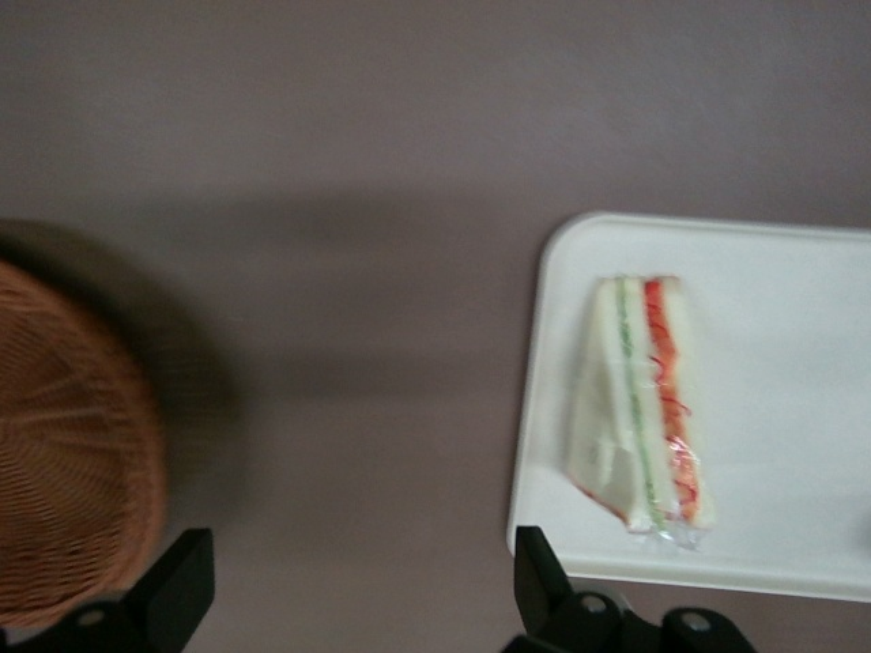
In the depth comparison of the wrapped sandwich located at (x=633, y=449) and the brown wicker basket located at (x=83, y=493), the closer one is the wrapped sandwich.
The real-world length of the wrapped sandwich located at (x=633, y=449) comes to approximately 15.2 cm.
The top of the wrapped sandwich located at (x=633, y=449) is 5.8 cm above the tabletop.
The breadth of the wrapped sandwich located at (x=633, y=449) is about 7.7 cm.
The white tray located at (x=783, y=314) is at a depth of 32.8 cm.
